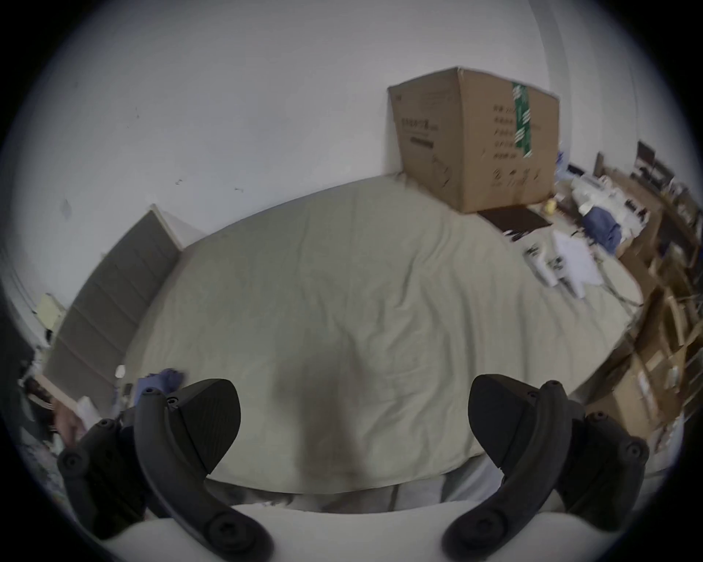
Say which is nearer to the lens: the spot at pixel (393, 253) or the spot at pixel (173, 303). the spot at pixel (393, 253)
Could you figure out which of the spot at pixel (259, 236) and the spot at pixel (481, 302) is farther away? the spot at pixel (259, 236)
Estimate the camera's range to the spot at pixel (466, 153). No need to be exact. ~48 centimeters
